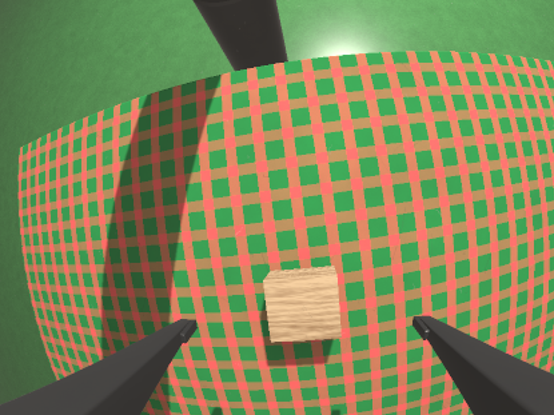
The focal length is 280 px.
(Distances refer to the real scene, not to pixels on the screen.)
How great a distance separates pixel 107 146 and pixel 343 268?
262 mm

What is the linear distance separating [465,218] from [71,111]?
1.444 m

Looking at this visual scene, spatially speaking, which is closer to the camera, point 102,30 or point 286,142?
point 286,142

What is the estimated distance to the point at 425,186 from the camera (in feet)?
0.699

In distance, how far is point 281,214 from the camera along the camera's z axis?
230 mm

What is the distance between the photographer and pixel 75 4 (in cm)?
104.8

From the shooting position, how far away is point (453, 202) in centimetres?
20.9

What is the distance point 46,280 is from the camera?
0.271 meters

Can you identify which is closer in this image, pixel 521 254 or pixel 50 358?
pixel 521 254

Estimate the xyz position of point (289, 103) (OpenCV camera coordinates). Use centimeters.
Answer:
(1.0, -8.9, 23.0)

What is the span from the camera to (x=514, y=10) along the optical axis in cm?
72.7

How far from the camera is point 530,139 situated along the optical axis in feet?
0.641

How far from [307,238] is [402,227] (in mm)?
80

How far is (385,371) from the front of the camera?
0.216 m

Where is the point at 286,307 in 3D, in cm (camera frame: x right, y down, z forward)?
(0.6, 7.2, 19.5)

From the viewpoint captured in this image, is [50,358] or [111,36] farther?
[111,36]

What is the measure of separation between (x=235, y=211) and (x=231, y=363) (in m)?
0.144
